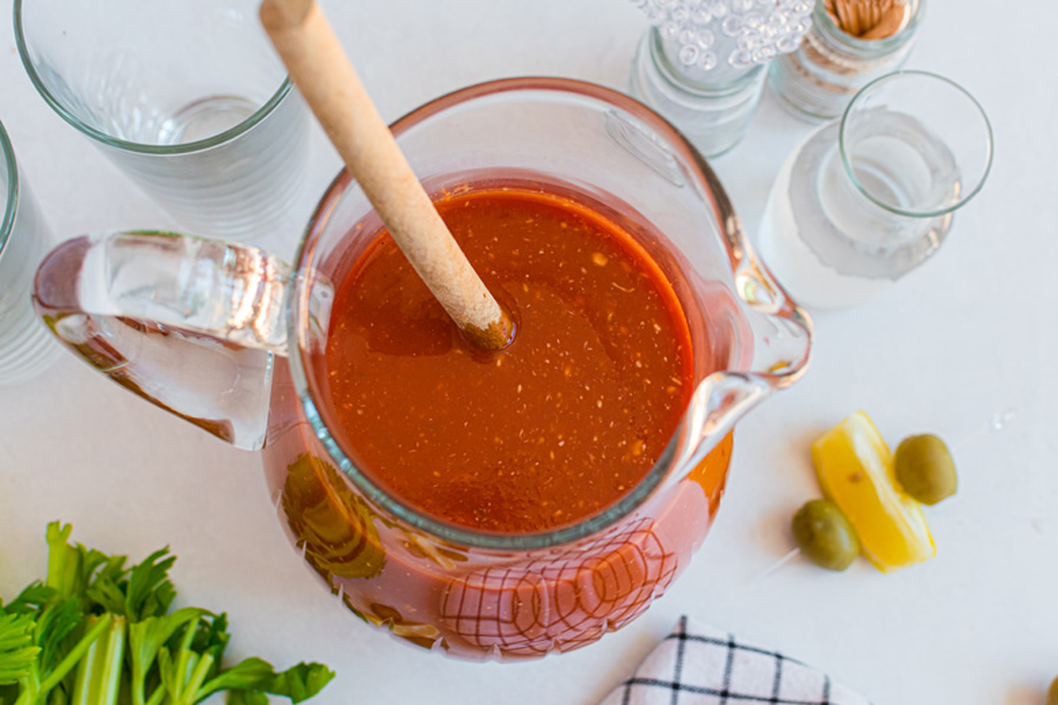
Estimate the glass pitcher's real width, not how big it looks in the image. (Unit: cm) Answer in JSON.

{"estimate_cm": 21.3}

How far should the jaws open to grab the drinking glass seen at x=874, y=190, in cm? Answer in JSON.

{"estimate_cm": 5.8}

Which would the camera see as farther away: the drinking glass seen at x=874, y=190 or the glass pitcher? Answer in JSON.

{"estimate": "drinking glass"}

